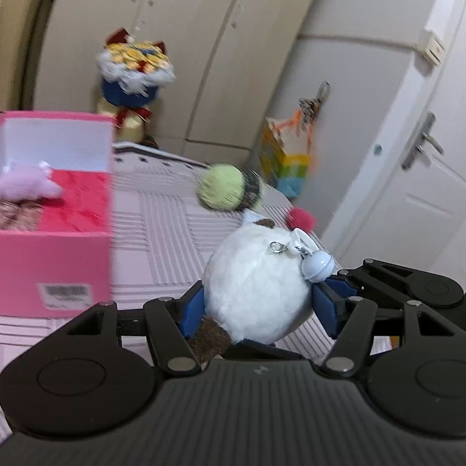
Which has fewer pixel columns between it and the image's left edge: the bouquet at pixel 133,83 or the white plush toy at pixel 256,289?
The bouquet.

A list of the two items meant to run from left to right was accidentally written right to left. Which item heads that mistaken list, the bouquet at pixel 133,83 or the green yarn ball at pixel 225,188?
The green yarn ball.

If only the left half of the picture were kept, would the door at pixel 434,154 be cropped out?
Yes.

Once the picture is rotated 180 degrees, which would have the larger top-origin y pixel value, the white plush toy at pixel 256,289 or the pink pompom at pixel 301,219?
The pink pompom.

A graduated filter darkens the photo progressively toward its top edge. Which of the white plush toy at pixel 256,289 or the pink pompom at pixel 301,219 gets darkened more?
The pink pompom.

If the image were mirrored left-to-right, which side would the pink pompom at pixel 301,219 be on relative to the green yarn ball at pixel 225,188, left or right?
Left.

